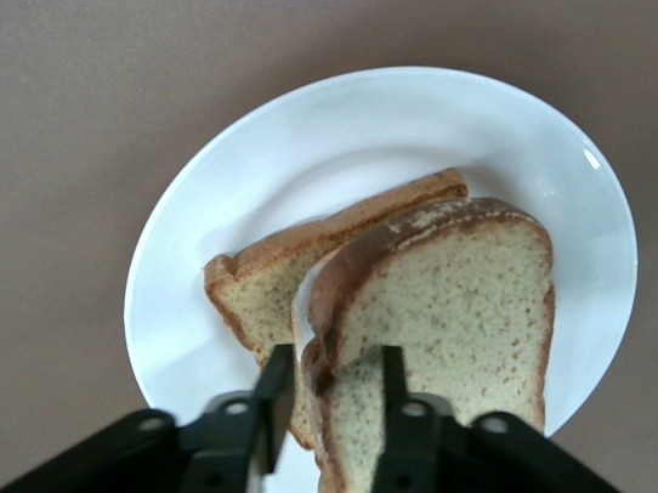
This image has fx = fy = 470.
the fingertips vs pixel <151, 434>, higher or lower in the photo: higher
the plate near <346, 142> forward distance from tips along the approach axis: 3.2 cm
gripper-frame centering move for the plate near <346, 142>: 0.1 cm right, 8.1 cm up
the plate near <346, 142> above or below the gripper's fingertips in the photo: above
